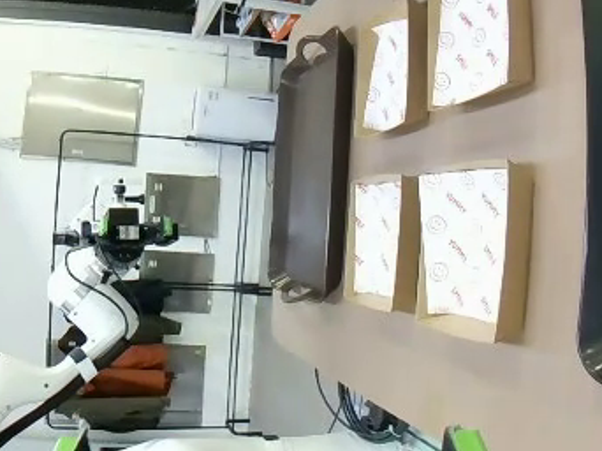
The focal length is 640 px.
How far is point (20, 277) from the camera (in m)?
4.034
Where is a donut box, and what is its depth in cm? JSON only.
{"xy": [382, 235], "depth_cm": 69.3}
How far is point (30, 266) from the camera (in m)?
4.052
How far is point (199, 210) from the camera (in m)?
4.359
